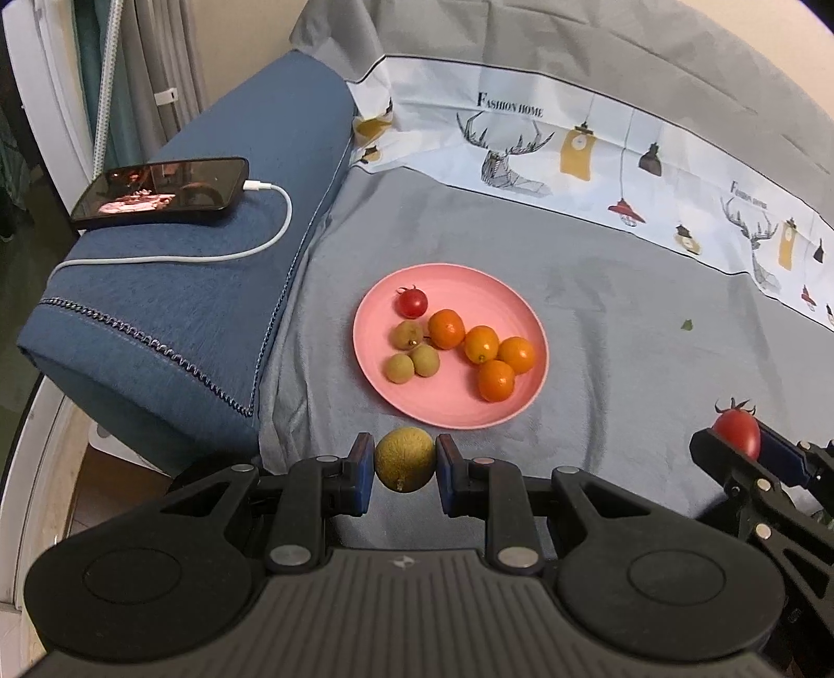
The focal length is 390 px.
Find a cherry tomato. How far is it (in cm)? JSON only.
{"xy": [412, 303], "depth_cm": 40.5}
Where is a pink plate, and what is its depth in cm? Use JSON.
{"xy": [500, 402], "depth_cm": 36.7}
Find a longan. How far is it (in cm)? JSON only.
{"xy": [405, 459], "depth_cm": 12.8}
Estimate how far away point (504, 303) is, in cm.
42.6
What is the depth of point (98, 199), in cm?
24.0
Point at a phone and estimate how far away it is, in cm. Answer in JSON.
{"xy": [161, 191], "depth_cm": 25.5}
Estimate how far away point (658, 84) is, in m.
0.50
